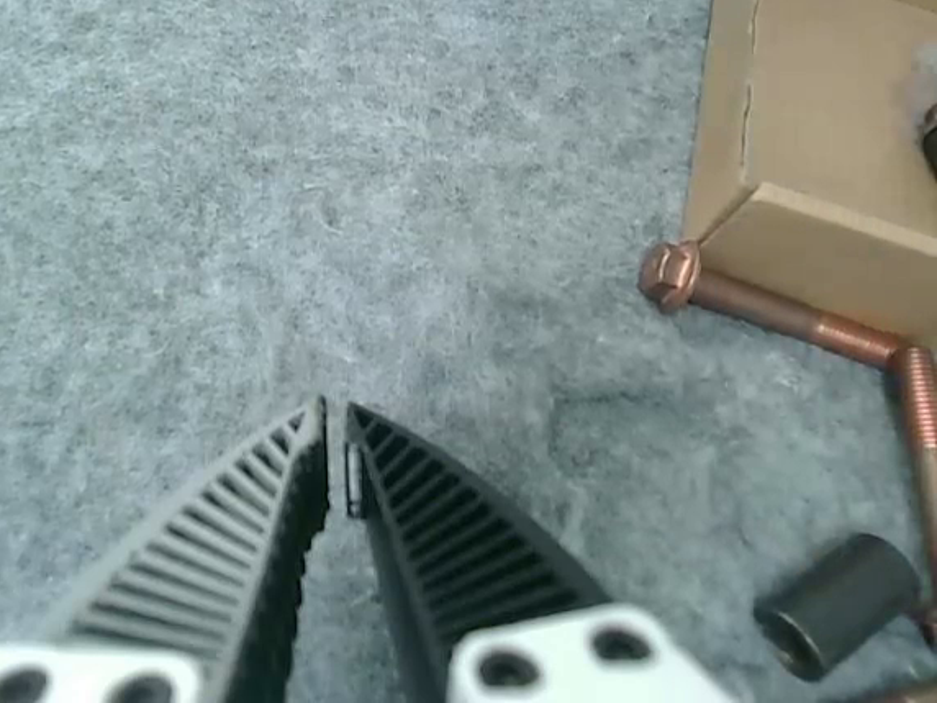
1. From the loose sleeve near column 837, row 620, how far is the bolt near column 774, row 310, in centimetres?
about 7.9 centimetres
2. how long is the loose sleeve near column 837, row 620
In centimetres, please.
about 3.6 centimetres
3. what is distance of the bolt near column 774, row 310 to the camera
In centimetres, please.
about 20.1 centimetres
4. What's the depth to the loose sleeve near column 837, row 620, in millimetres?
about 159 millimetres
